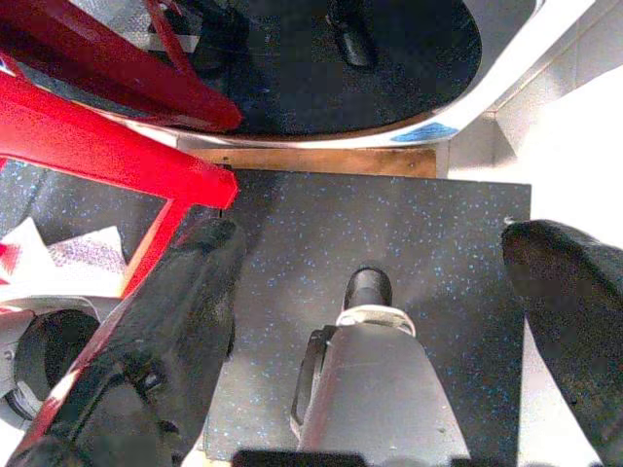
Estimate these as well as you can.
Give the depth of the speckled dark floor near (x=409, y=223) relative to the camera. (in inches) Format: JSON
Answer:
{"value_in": 24.9}
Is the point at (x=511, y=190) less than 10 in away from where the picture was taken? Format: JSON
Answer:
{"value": false}
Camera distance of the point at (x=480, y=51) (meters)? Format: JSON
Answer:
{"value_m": 0.309}
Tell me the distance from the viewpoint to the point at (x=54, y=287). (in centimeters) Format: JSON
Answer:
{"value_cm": 70.5}
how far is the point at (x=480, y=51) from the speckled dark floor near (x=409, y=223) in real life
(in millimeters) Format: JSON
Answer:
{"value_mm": 350}
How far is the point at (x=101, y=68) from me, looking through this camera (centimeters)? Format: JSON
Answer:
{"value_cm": 41.5}
